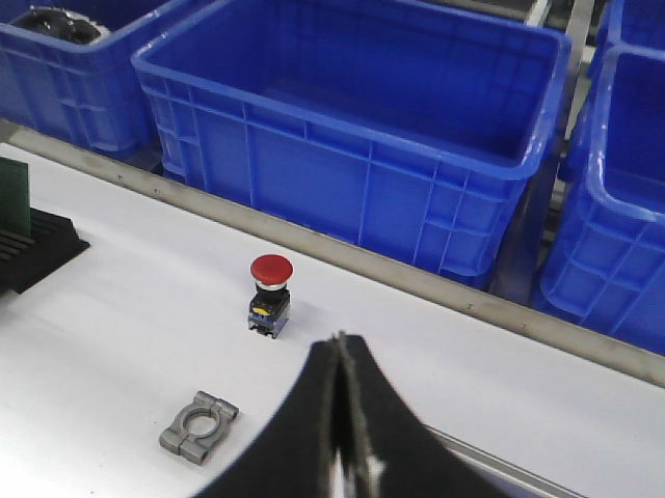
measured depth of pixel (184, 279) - 55.0 centimetres.
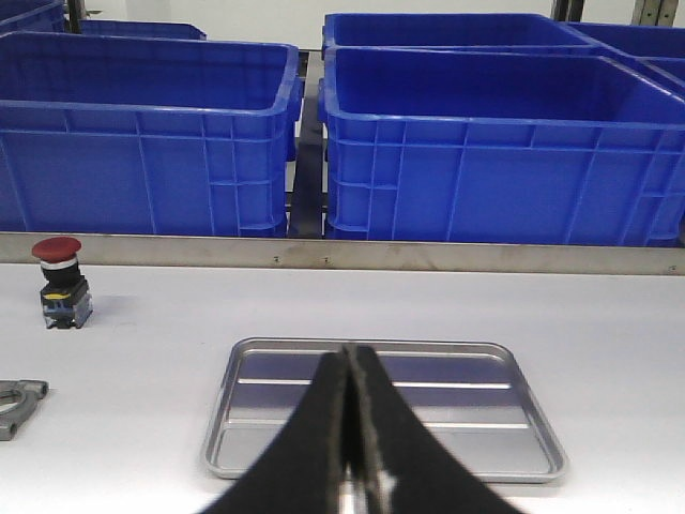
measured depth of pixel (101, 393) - 40.2 centimetres.
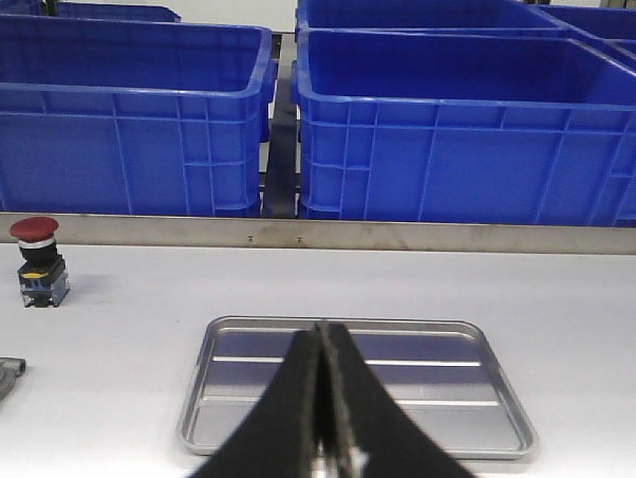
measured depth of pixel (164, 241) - 60.1 centimetres.
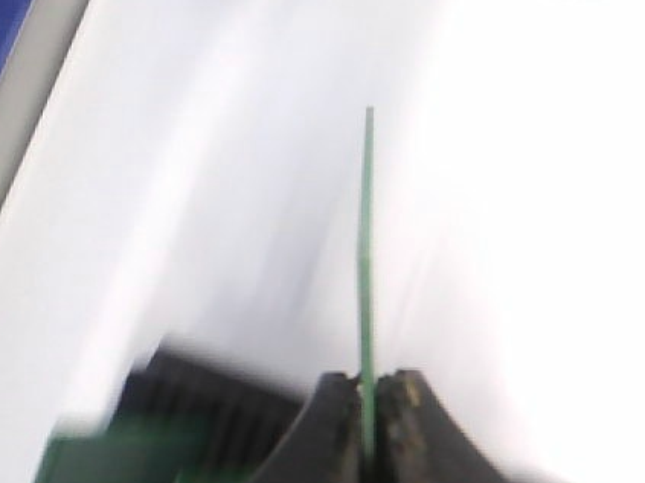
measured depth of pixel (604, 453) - 31.5 centimetres.
